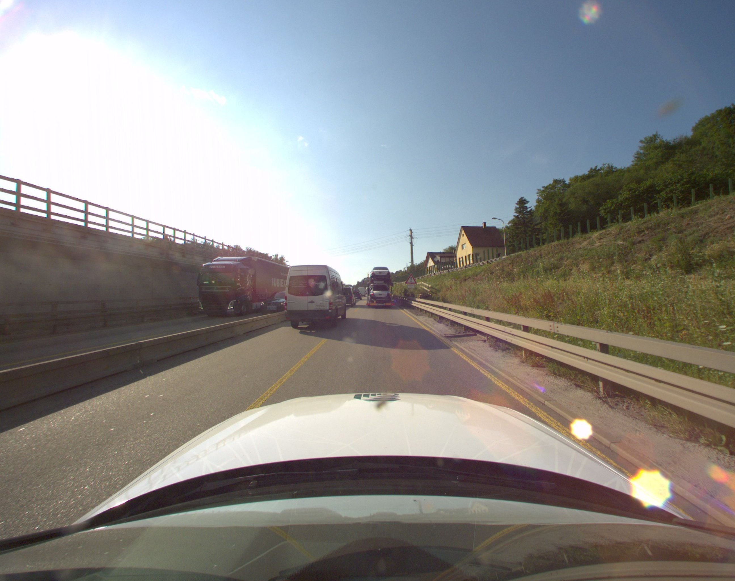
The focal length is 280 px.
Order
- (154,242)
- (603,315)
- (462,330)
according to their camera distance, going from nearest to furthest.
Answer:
1. (603,315)
2. (462,330)
3. (154,242)

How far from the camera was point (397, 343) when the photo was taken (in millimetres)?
8020

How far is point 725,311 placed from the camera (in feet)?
18.1

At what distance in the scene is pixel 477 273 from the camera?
92.9 feet

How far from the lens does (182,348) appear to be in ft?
23.1

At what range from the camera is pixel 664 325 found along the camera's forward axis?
6005mm

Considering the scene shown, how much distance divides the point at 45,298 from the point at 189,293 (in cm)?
1058

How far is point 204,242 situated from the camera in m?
24.5

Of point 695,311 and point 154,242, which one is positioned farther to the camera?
point 154,242

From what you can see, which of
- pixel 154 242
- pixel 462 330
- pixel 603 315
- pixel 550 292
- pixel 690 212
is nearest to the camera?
pixel 603 315

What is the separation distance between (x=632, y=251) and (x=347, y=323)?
13.8 metres

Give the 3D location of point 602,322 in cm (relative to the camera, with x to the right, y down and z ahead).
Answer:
(622, 90, 745)

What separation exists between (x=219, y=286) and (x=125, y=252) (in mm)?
6003

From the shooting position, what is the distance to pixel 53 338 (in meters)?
9.88

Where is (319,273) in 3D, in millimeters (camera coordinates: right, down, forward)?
(-2031, -587, 10500)

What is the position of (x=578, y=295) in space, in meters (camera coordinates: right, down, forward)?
(6.45, 0.21, 8.59)

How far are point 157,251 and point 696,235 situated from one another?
29404 millimetres

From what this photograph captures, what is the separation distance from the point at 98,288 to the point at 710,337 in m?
24.9

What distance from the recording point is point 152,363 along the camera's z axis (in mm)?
6008

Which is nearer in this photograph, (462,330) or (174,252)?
(462,330)

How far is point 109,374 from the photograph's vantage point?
5.04m

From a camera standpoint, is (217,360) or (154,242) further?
(154,242)

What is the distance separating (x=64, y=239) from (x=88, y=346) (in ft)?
31.7
